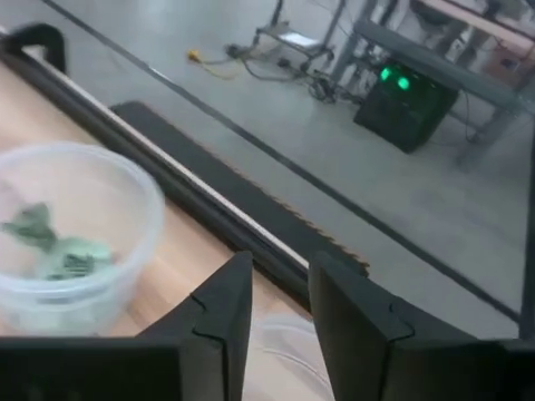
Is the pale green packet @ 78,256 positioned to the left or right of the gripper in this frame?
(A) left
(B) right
A
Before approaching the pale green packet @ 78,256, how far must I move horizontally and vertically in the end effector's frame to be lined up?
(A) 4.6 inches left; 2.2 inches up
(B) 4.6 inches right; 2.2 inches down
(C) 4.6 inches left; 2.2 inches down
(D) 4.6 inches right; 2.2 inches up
C
